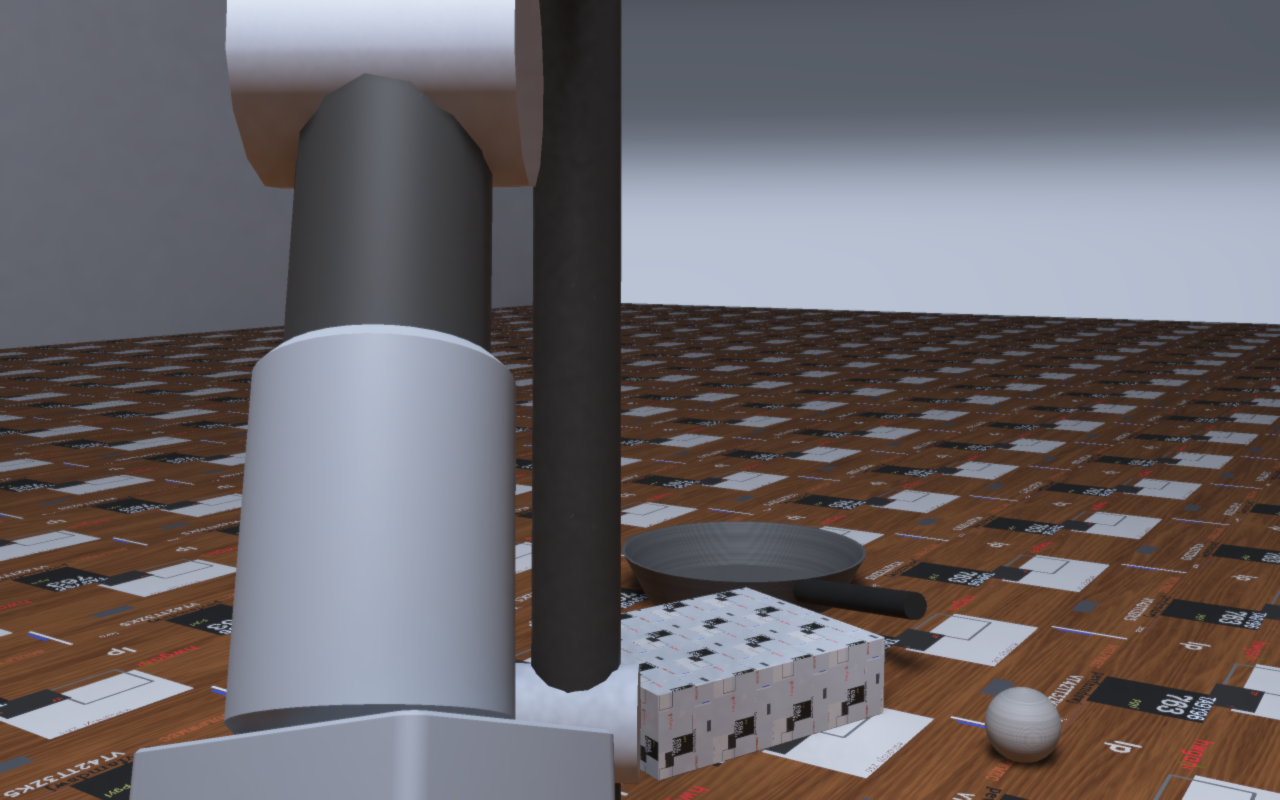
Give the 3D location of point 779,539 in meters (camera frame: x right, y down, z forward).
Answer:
(0.149, 0.149, 1.353)

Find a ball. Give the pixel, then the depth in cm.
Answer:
(1023,724), 83.5 cm

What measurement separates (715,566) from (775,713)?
465 millimetres

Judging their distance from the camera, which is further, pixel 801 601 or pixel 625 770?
pixel 801 601

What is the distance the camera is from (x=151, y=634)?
44.94 inches

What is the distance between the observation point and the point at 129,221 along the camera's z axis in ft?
14.21

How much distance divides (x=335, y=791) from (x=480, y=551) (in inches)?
1.88

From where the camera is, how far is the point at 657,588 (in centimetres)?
119.1

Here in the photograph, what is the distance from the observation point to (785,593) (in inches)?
45.23

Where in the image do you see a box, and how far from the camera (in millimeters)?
[744, 677], 863 millimeters

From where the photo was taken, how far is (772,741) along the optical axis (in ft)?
2.90

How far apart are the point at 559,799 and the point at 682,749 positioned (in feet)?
2.16

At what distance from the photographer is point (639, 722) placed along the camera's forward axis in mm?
571

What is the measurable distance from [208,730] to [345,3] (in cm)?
78.8

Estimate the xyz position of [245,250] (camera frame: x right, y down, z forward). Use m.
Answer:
(-1.473, -0.558, 4.741)

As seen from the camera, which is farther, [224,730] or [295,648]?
[224,730]

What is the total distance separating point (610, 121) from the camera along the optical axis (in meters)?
0.57

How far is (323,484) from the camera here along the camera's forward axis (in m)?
0.21

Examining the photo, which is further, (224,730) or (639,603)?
(639,603)
